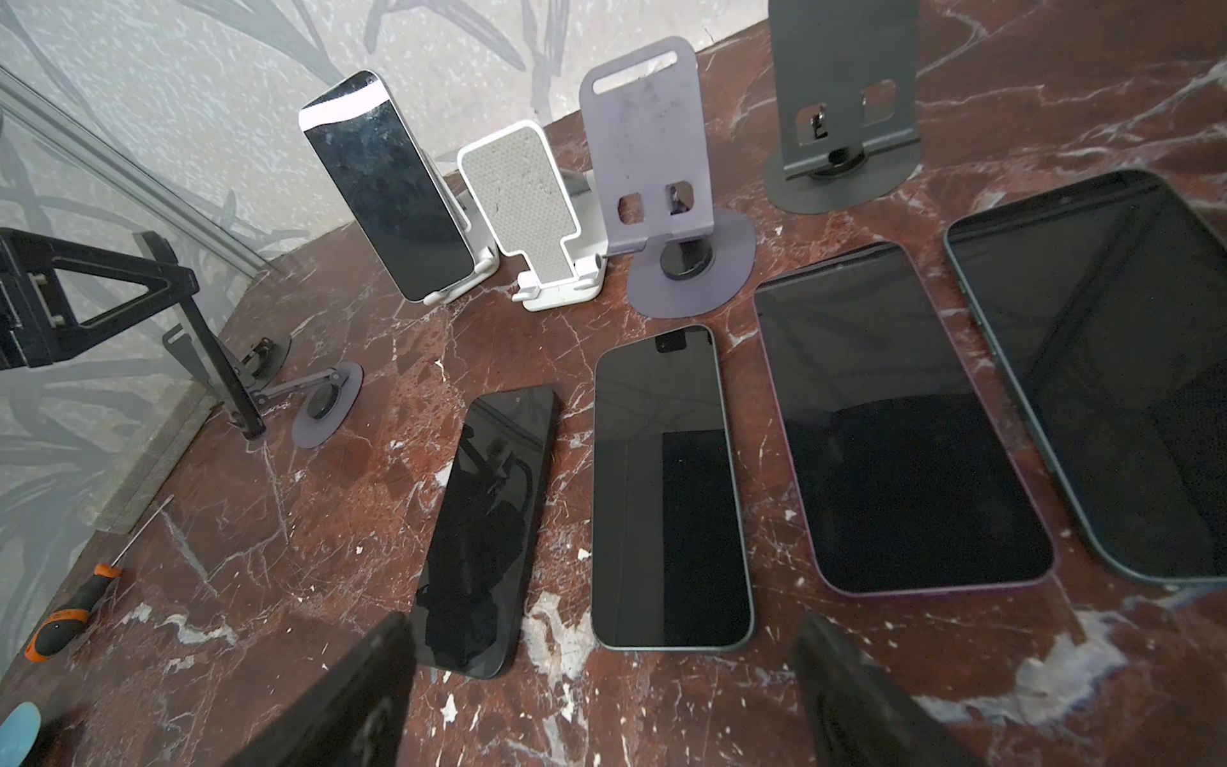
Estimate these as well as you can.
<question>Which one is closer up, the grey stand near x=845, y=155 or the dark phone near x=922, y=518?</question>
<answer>The dark phone.</answer>
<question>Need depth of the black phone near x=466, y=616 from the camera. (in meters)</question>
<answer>0.225 m.</answer>
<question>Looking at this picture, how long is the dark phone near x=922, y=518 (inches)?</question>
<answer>5.7 in.</answer>
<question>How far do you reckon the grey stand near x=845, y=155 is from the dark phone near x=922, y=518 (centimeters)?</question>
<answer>18.4 cm.</answer>
